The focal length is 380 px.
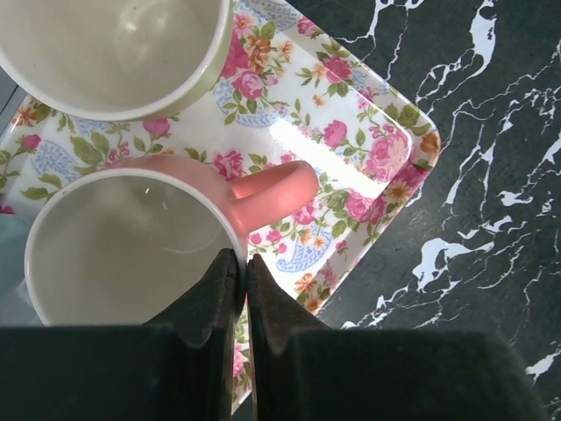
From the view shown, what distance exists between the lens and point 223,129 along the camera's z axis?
8.84 inches

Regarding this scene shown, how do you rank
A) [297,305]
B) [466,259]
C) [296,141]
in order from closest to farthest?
[297,305]
[296,141]
[466,259]

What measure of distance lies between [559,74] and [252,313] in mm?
257

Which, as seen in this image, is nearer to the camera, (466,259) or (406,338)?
(406,338)

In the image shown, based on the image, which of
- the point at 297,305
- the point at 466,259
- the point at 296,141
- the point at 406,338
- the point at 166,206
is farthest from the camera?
the point at 466,259

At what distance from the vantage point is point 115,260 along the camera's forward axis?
0.160 metres

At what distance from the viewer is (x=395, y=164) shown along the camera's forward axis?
0.242m

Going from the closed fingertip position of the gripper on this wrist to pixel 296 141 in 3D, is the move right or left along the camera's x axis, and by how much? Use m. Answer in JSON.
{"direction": "right", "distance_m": 0.025}

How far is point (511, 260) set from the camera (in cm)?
27.2

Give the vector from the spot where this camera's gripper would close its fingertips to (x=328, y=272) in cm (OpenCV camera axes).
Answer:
(4.6, 2.1, 10.2)

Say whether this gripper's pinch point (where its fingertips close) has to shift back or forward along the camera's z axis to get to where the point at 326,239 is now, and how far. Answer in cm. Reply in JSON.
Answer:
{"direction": "forward", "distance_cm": 10.2}

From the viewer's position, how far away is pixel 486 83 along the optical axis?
0.784 feet

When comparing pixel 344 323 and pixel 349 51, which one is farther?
pixel 344 323

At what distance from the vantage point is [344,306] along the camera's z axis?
0.878ft

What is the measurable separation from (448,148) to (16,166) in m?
0.266

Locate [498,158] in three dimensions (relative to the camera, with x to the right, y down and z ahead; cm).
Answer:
(13.7, -3.3, 25.2)

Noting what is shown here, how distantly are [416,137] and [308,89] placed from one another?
0.072 metres

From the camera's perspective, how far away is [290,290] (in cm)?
25.7

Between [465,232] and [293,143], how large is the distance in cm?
13.1

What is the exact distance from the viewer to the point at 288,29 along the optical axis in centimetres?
21.1

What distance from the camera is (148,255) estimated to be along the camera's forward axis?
0.176 m

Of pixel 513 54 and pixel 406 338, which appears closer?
pixel 406 338

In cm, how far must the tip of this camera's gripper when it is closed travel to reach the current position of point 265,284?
4.4

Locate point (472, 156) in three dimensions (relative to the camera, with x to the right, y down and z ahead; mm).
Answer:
(120, -34, 250)

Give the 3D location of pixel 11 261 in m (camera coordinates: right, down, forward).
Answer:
(-0.130, 0.025, 0.172)

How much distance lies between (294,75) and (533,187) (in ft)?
0.567

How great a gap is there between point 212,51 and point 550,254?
10.62 inches
